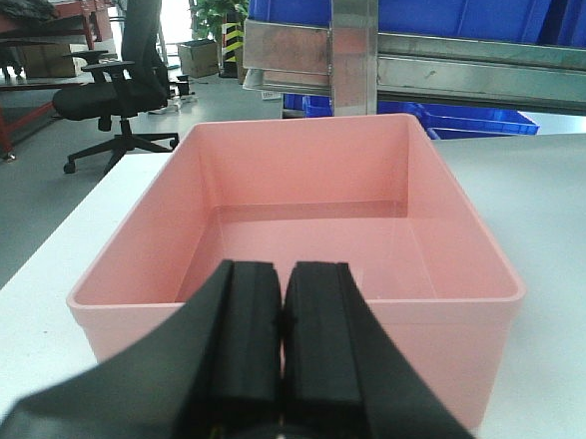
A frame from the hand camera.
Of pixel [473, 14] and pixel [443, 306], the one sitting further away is pixel [473, 14].
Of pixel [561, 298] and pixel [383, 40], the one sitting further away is pixel [383, 40].
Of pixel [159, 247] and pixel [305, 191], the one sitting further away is pixel [305, 191].
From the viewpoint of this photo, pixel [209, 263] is forty-six centimetres away.
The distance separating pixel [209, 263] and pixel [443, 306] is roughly twenty-five centimetres.
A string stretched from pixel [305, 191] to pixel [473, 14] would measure thirty-eight centimetres.
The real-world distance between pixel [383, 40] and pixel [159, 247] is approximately forty-six centimetres.
